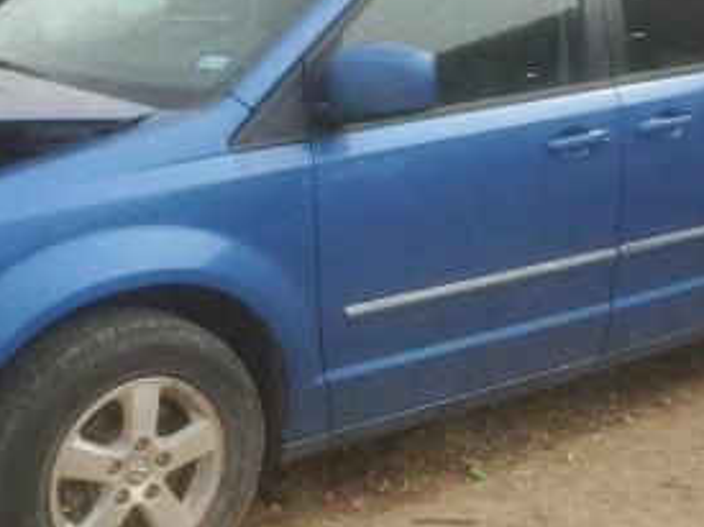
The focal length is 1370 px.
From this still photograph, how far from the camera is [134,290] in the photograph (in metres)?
3.13

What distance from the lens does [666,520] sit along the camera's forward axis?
3836 millimetres

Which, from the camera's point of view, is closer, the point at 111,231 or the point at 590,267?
the point at 111,231

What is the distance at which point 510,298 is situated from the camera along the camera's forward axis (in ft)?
12.7

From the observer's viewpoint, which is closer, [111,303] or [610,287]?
[111,303]

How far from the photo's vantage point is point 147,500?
3234mm

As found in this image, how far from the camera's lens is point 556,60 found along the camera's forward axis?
3.96 metres

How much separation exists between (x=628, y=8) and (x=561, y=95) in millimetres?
424

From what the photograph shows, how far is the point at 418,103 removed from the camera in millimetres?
3407

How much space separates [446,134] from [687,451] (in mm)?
1383

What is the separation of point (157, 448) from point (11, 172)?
726 mm

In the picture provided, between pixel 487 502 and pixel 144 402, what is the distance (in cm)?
120

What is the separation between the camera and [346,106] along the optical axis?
3.38 meters

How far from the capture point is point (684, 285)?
4.39 m

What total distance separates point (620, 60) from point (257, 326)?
147 cm

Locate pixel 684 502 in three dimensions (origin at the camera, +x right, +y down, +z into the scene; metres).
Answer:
(0.95, 0.68, 3.96)

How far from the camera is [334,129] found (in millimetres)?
3453

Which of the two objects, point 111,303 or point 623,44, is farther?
point 623,44

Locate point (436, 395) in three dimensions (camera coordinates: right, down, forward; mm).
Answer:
(233, 364, 3816)

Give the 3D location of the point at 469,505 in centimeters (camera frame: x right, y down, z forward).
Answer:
(33, 68, 389)

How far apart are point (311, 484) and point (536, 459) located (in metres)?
0.71
